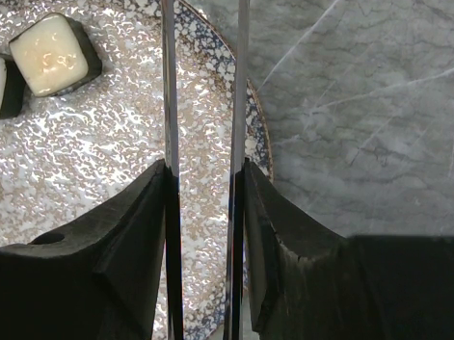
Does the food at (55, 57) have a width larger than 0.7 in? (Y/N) Y
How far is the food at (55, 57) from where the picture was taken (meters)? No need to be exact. ~0.22 m
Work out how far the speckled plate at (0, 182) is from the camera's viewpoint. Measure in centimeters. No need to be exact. ~26 cm
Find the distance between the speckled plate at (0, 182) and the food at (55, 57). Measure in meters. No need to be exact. ~0.10 m
